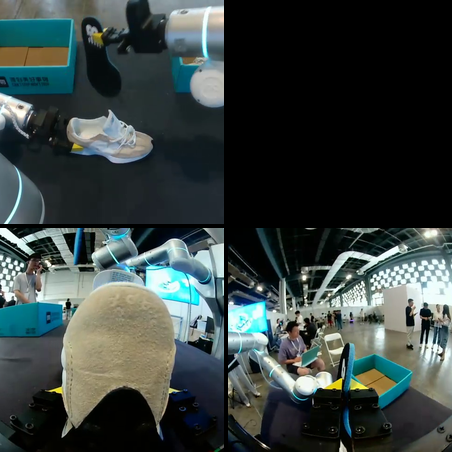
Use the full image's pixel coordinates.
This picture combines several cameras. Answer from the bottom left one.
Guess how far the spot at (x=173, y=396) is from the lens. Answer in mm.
approximately 68 millimetres

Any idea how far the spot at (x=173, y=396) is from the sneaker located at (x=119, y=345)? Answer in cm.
approximately 6.1 centimetres

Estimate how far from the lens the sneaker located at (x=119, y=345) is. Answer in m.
approximately 0.057 metres

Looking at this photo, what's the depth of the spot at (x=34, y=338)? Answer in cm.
approximately 36.6 centimetres

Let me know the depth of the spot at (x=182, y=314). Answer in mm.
approximately 2786 millimetres

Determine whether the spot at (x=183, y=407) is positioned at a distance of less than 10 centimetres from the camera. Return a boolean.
true

